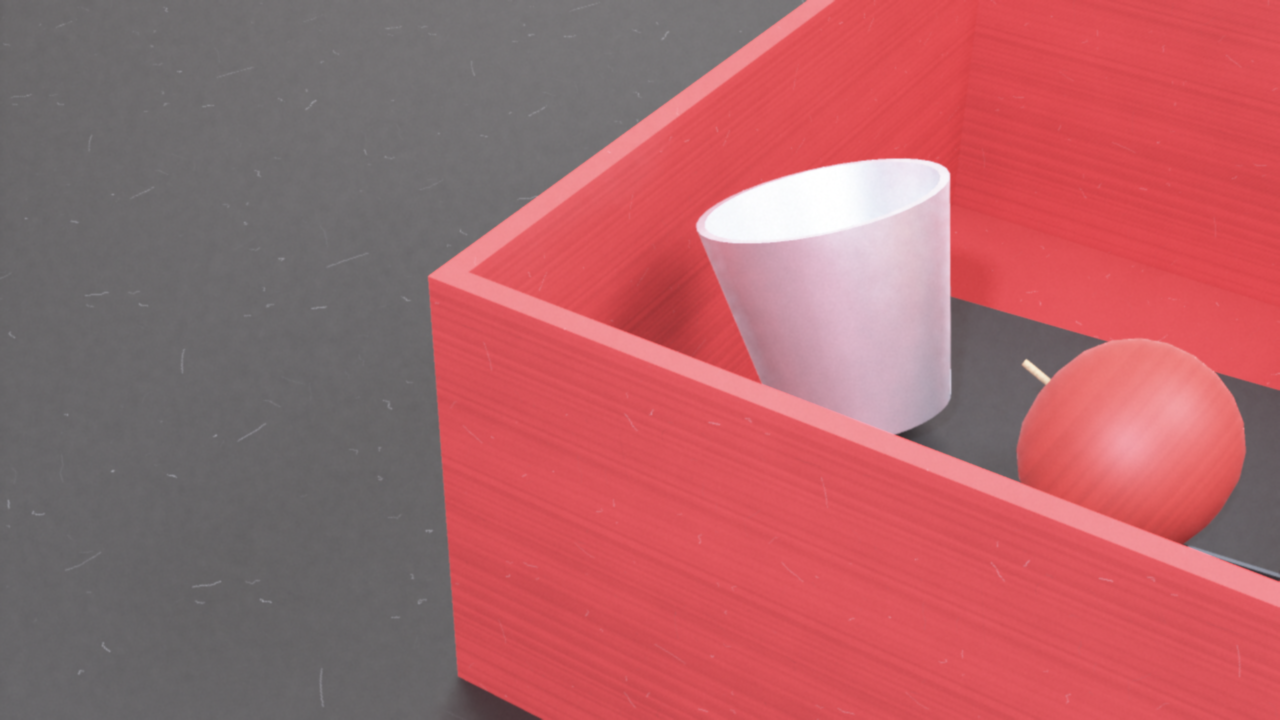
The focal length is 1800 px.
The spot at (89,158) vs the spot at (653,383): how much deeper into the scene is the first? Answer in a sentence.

Seen from the camera, the spot at (89,158) lies further off than the spot at (653,383) by about 43.0 cm.

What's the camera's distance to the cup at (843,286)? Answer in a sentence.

The range from the camera to the cup at (843,286) is 56.8 cm.

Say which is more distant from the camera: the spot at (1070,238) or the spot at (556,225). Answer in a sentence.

As for the spot at (1070,238) and the spot at (556,225), the farther away is the spot at (1070,238).

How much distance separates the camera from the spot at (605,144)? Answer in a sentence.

The distance from the camera to the spot at (605,144) is 95.5 cm.

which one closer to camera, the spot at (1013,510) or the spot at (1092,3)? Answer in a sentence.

Out of the spot at (1013,510) and the spot at (1092,3), closest to the camera is the spot at (1013,510).

